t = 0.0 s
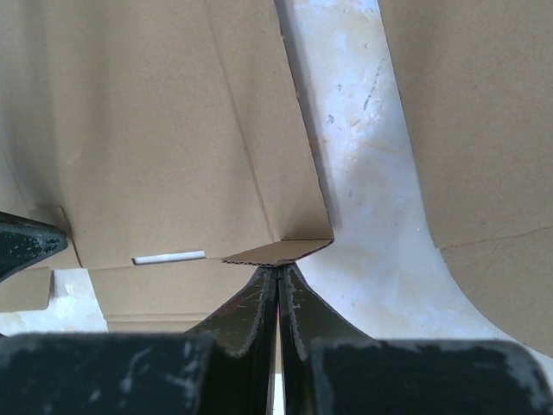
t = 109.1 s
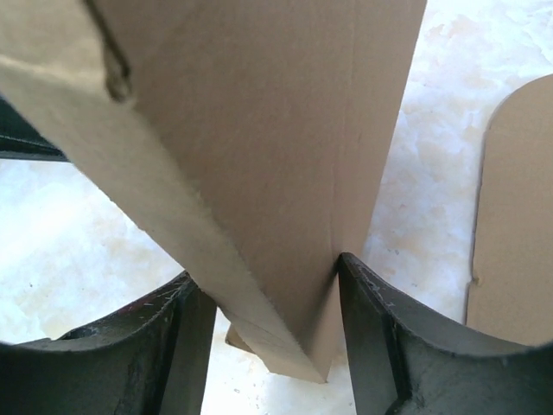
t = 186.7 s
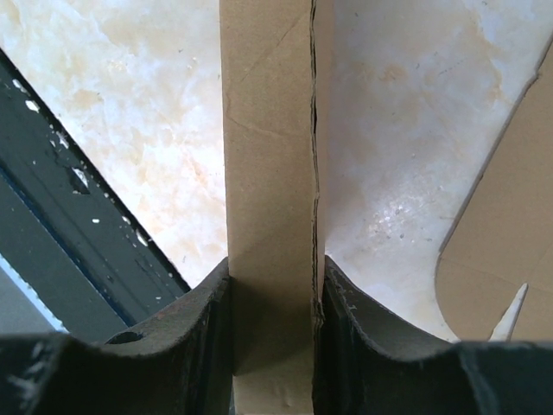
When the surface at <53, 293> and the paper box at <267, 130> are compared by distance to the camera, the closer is the paper box at <267, 130>.
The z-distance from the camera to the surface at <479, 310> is 9.9 in.
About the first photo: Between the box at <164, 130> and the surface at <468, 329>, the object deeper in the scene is the box at <164, 130>.
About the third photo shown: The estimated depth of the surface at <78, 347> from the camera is 1.4 in.
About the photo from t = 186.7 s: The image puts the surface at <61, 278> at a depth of 12.4 in.
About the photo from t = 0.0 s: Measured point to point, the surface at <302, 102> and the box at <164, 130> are 2.7 in apart.
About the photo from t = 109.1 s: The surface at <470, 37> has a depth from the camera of 11.3 in.
